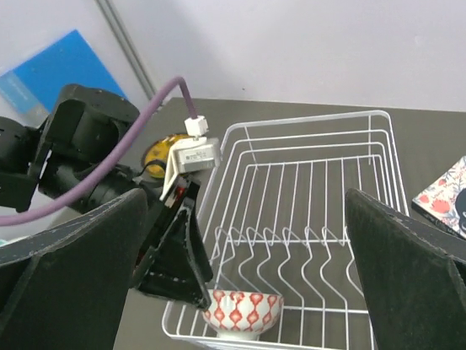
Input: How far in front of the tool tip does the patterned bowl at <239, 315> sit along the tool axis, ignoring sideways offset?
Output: 1.9 cm
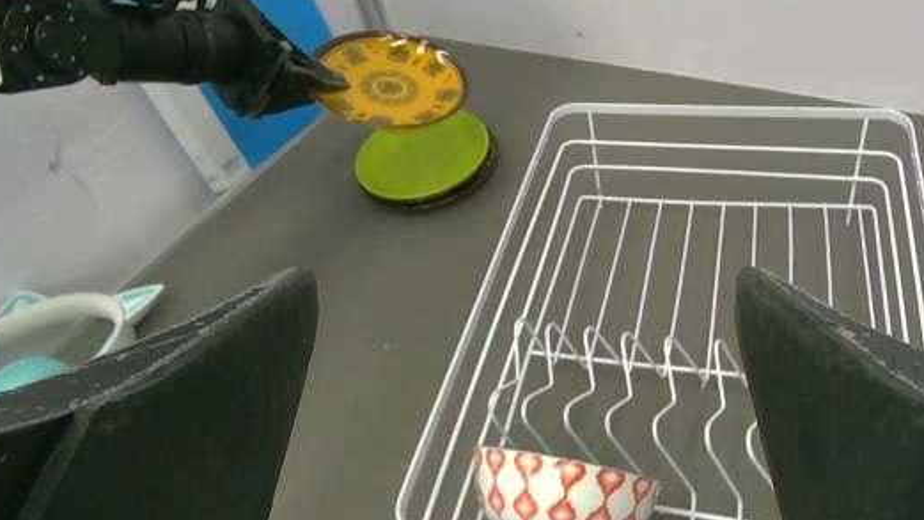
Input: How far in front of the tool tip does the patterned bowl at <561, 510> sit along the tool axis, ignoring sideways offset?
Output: 2.6 cm
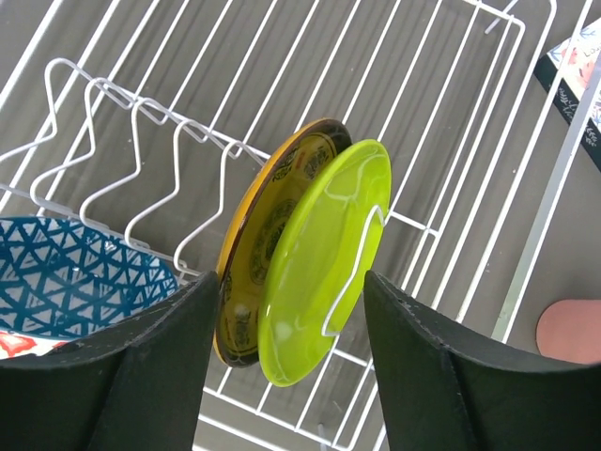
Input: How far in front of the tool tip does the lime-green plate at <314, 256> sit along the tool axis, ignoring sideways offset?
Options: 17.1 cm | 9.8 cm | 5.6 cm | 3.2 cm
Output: 3.2 cm
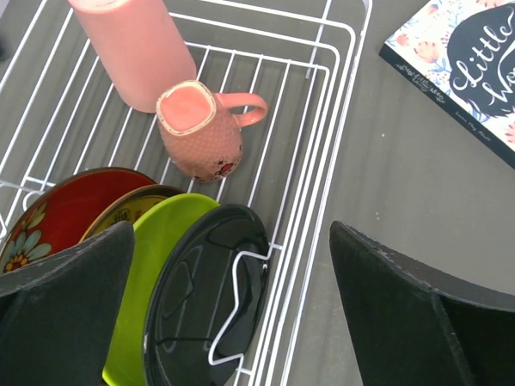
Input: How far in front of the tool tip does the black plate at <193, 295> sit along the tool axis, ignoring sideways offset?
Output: 0.5 cm
